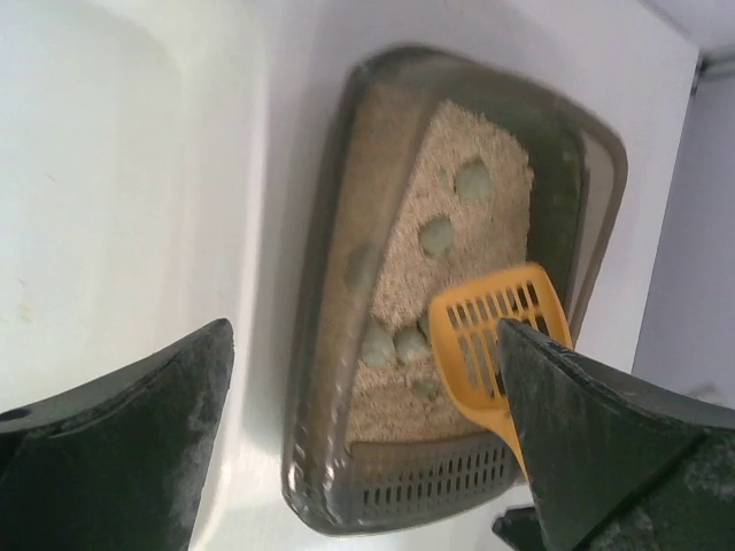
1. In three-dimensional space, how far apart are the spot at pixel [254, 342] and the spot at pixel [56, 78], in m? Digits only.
0.200
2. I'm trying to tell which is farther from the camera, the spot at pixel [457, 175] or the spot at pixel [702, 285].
spot at pixel [702, 285]
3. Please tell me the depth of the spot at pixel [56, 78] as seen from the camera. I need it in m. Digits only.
0.246
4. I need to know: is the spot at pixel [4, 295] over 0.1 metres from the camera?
Yes
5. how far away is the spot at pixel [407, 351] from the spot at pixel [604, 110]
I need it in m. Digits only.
0.373
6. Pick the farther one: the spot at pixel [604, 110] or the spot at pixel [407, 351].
spot at pixel [604, 110]
